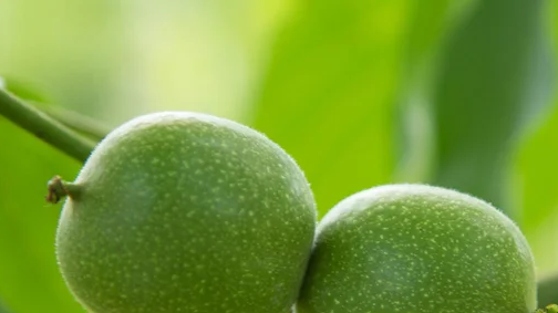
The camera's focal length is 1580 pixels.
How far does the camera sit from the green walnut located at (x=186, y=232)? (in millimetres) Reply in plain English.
259 millimetres, roughly.
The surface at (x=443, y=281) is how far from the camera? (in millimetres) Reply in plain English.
Roughly 267 millimetres from the viewpoint.
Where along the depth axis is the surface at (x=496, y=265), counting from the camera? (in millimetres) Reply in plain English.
268 millimetres or so.
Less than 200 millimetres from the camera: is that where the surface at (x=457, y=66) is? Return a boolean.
False
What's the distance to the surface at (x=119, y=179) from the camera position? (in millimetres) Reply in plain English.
About 258 millimetres from the camera.
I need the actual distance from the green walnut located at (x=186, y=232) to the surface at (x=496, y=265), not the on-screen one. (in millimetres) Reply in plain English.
Around 53 millimetres, point to point.
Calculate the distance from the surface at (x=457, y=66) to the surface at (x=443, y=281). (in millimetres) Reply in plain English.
My estimate is 99 millimetres.
